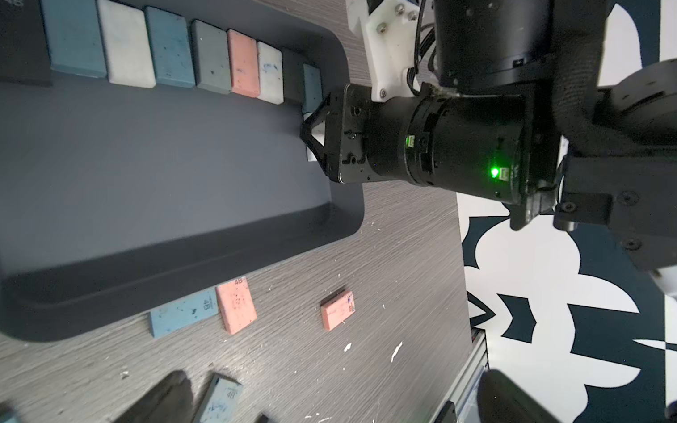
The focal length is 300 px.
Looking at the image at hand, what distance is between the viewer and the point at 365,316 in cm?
38.0

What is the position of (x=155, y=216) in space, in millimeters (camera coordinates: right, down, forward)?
(-126, 3, 201)

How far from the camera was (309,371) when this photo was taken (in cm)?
30.5

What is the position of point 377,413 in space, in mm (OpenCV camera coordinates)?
(51, 250, 391)

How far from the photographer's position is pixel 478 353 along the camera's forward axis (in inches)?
26.87

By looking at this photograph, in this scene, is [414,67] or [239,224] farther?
[239,224]

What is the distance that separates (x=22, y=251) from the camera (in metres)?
0.153

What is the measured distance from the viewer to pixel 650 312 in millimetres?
520

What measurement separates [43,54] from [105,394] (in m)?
0.187

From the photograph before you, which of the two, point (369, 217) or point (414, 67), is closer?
point (414, 67)

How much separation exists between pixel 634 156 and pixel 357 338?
314 mm

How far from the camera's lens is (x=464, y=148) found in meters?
0.157

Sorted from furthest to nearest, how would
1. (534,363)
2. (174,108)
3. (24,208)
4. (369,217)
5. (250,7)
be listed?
1. (534,363)
2. (369,217)
3. (250,7)
4. (174,108)
5. (24,208)

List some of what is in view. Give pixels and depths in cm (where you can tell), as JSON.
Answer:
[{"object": "dark grey storage box", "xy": [125, 296], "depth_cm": 17.4}, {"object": "white eraser", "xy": [310, 156]}]

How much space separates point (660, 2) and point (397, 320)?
56.6 cm

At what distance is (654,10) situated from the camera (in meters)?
0.451

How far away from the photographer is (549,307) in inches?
24.25

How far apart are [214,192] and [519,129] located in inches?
8.07
